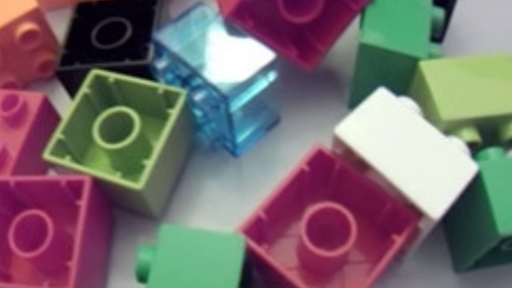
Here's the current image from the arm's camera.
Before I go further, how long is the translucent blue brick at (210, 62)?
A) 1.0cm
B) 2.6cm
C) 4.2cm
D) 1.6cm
C) 4.2cm
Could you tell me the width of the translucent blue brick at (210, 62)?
2.5cm
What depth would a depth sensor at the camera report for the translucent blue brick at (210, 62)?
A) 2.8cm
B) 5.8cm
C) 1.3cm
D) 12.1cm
D) 12.1cm
